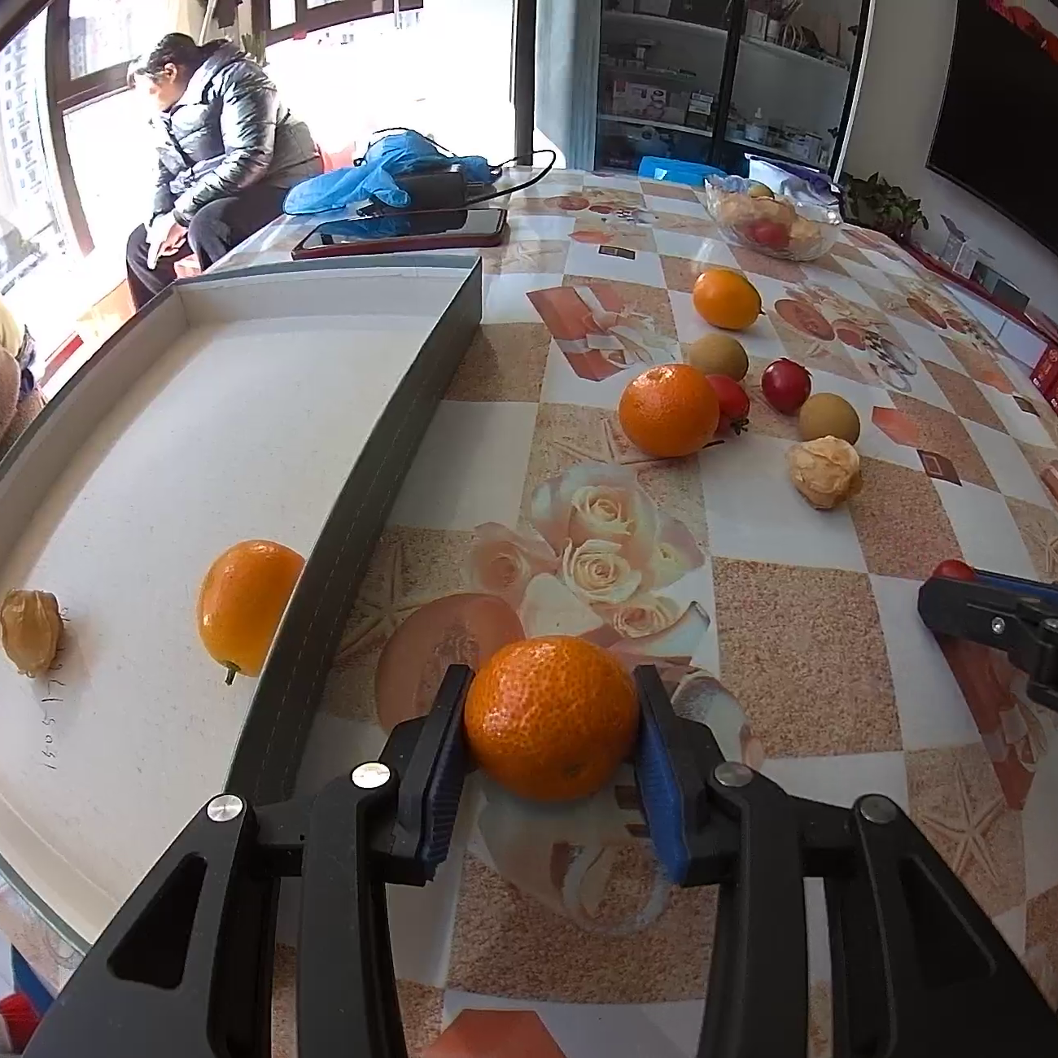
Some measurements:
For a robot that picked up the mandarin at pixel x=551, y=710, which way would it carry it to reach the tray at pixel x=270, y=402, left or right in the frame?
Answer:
left
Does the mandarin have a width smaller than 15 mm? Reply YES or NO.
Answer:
NO
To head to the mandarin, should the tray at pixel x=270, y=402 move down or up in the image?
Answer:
down
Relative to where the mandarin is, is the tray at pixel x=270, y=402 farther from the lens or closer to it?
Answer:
farther
